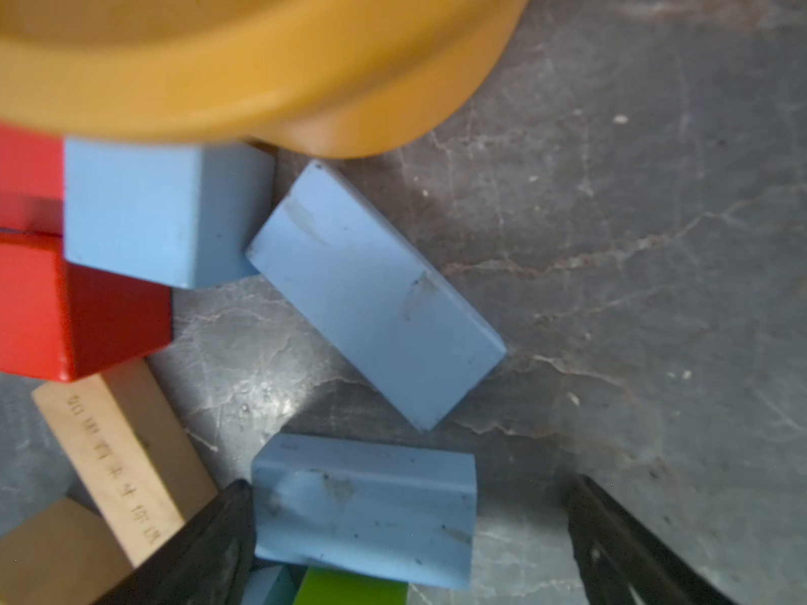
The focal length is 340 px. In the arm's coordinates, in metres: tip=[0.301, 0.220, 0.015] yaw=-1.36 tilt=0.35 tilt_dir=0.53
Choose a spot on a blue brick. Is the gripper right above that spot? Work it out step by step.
Blue brick: at (364, 519)
Going straight down, the gripper lands at: (412, 493)
Offset right in the picture ≈ -0.012 m
Offset up in the picture ≈ -0.002 m
Picture right, in the arm's axes = (cos(yaw), sin(yaw)) = (cos(-1.36), sin(-1.36)) = (0.209, -0.978)
Picture up, in the arm's axes = (-sin(yaw), cos(yaw)) = (0.978, 0.209)
Move = offset right · picture right + offset up · picture up = -0.012 · (0.209, -0.978) + (-0.002) · (0.978, 0.209) = (-0.004, 0.011) m
Goal = tip + move = (0.301, 0.220) + (-0.004, 0.011) = (0.297, 0.231) m
Distance to move = √((-0.004)² + 0.011²) = 0.012 m
Lined up (within 0.02 m)? 0.012 < 0.02, so yes
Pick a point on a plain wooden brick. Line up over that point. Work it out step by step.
Plain wooden brick: at (114, 471)
Going straight down, the gripper lands at: (412, 493)
Offset right in the picture ≈ -0.086 m
Offset up in the picture ≈ 0.004 m
Picture right, in the arm's axes = (cos(yaw), sin(yaw)) = (cos(-1.36), sin(-1.36)) = (0.209, -0.978)
Picture up, in the arm's axes = (-sin(yaw), cos(yaw)) = (0.978, 0.209)
Move = offset right · picture right + offset up · picture up = -0.086 · (0.209, -0.978) + 0.004 · (0.978, 0.209) = (-0.014, 0.085) m
Goal = tip + move = (0.301, 0.220) + (-0.014, 0.085) = (0.287, 0.305) m
Distance to move = √((-0.014)² + 0.085²) = 0.086 m
Lined up to begin with (within 0.02 m)? 0.086 ≥ 0.02, so no
